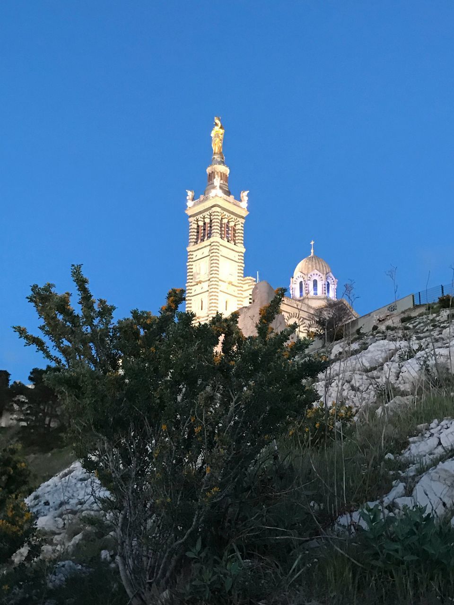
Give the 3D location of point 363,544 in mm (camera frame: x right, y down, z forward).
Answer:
(988, 1751, 3961)

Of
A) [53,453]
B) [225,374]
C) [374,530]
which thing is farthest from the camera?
[53,453]

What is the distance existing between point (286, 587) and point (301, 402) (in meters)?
1.48

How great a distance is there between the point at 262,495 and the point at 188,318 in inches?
62.9

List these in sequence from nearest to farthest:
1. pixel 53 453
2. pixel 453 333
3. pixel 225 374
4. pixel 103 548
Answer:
pixel 225 374 < pixel 103 548 < pixel 453 333 < pixel 53 453

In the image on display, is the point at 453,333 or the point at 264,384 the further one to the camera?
the point at 453,333

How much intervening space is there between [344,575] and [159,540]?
1.39 meters

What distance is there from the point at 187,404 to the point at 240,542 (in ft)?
3.80

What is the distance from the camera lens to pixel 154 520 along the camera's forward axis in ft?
14.0

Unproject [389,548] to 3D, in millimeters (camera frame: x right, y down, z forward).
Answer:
(1063, 1606, 3568)

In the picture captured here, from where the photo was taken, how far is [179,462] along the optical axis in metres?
4.26

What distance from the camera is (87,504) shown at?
909 cm

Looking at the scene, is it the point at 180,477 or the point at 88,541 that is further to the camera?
the point at 88,541

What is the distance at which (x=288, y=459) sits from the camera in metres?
6.07

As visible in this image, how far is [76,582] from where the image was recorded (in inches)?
194

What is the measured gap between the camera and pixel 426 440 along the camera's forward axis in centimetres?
607

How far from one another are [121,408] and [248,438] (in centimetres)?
103

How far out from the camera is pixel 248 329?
15.9 metres

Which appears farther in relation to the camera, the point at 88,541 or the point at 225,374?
the point at 88,541

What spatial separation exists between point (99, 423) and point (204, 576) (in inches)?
55.1

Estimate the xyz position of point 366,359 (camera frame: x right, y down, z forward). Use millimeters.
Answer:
(3312, 1355, 13008)

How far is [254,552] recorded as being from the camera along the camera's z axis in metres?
4.13

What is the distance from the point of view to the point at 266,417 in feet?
14.4
